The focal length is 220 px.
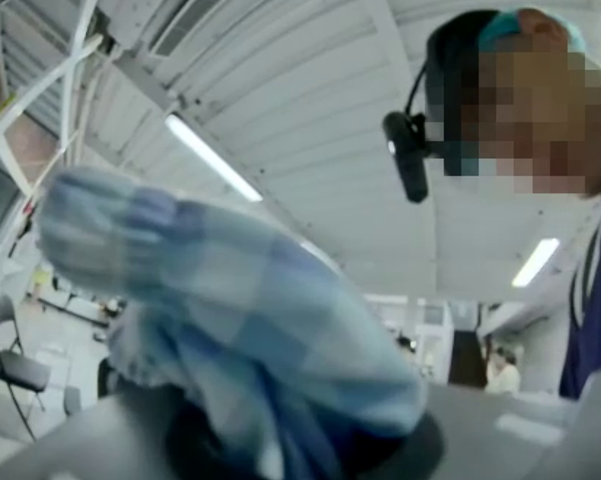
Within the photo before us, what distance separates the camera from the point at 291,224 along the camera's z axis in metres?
3.177

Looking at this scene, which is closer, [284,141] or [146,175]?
[284,141]

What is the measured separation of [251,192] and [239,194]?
2.834 feet

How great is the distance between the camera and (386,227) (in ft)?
9.237

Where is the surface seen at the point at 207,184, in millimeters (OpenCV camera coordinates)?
(-1347, -823, 3002)

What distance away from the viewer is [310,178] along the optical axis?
2412 millimetres

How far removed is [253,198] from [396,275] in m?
3.130

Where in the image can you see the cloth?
[235, 312]

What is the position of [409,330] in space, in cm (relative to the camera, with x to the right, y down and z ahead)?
(217.2, 179.0, 390.4)

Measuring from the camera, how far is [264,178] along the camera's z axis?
8.525 feet

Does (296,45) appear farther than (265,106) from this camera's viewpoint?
No

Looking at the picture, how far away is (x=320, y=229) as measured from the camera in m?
3.291

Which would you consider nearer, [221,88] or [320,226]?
[221,88]

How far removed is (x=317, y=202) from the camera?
2.774 metres

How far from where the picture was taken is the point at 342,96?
150.5cm

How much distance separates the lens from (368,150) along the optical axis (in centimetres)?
188.4

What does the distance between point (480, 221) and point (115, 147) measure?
5.057 meters

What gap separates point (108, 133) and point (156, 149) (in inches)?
34.19
